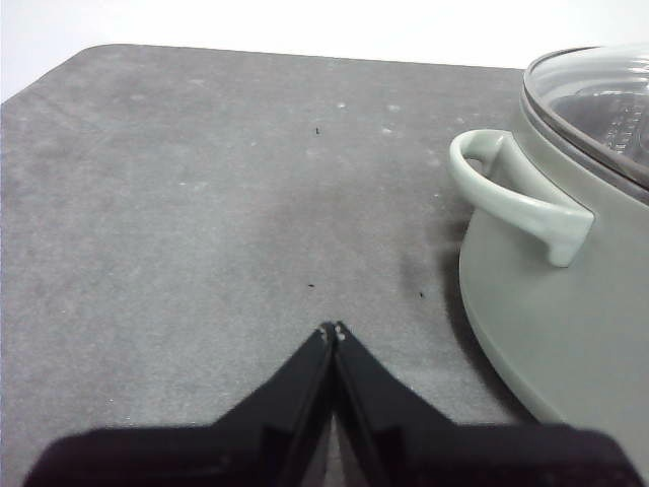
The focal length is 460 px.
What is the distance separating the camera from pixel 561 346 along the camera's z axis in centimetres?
19.2

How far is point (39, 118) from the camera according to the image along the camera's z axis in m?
0.480

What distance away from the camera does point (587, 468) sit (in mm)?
52

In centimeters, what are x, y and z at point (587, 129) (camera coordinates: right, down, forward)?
(15.7, -7.0, 28.4)

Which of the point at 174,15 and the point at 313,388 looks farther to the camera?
the point at 174,15

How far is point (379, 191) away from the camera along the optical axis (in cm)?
40.8

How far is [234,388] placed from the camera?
24.0 cm

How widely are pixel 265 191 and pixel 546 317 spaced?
10.21 inches

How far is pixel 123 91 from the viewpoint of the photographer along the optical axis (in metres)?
0.553

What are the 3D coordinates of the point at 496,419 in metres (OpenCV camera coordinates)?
(0.084, 0.089, 0.236)

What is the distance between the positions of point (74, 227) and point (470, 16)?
25.03 inches

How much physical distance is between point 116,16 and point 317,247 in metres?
0.579

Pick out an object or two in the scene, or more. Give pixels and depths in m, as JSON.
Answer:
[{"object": "steamer", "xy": [568, 305], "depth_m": 0.185}]

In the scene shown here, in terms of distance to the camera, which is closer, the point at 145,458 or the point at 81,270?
the point at 145,458

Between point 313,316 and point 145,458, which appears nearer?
point 145,458

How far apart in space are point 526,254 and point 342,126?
351 millimetres

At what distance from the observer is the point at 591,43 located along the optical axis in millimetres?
735

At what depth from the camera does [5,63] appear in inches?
28.44
